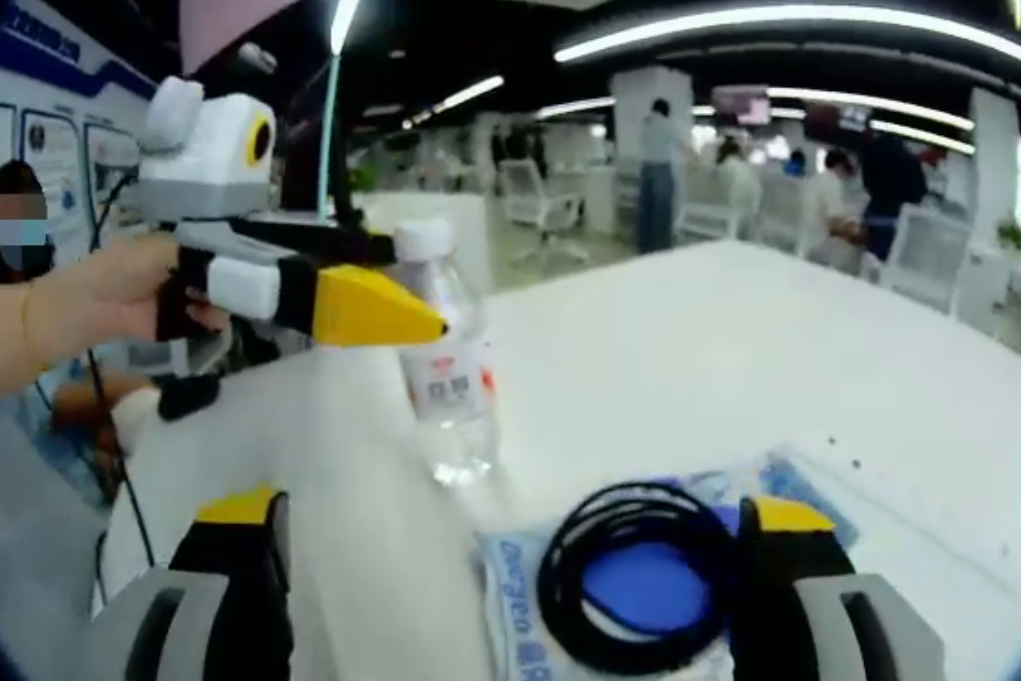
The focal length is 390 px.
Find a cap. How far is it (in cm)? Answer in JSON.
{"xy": [423, 238], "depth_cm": 19.8}
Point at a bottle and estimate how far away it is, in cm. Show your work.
Pixel: (447, 372)
Edges: (400, 356), (488, 346)
Apparent size = sqrt((488 - 400)**2 + (356 - 346)**2) = 89 px
Actual size ~ 5.0 cm
Distance from the camera = focal length * actual size / apparent size = 390 * 5.0 / 89 = 21.9 cm
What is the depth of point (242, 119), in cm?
13.4
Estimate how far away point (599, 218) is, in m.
4.039
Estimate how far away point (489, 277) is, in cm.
207.0
